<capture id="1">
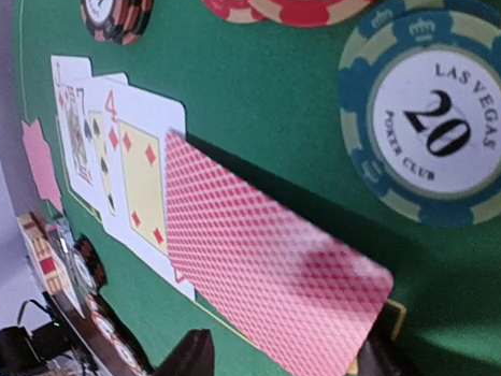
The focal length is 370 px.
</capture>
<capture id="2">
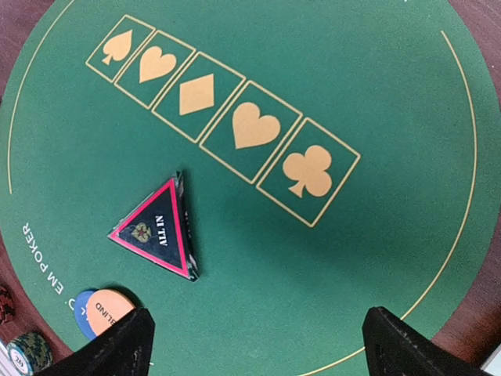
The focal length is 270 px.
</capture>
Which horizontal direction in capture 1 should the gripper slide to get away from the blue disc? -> left
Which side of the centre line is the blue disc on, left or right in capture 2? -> left
